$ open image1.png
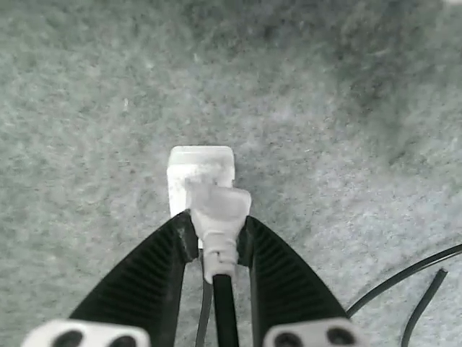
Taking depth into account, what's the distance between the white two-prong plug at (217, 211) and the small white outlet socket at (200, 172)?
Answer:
1.0 in
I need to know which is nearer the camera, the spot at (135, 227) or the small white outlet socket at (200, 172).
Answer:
the small white outlet socket at (200, 172)
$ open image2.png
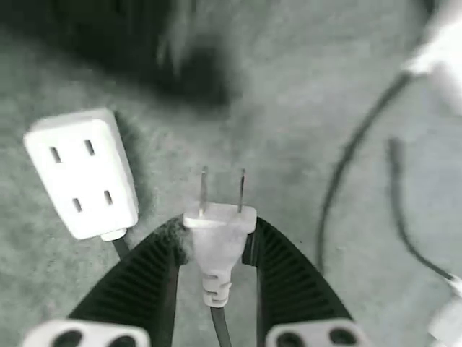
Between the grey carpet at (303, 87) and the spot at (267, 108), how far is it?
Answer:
0.8 in
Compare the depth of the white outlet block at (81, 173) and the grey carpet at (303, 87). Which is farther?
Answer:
the grey carpet
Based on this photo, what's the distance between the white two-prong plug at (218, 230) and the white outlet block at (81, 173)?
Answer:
2.3 in
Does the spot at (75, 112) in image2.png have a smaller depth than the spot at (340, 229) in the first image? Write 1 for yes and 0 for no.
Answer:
1
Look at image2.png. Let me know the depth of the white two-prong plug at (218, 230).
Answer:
4.6 in
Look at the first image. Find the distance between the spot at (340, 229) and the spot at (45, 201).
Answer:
6.3 in
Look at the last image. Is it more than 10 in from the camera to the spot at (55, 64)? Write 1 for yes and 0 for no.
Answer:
0
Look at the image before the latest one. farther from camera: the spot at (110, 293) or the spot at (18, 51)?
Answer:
the spot at (18, 51)
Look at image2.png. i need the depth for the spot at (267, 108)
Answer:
6.1 in
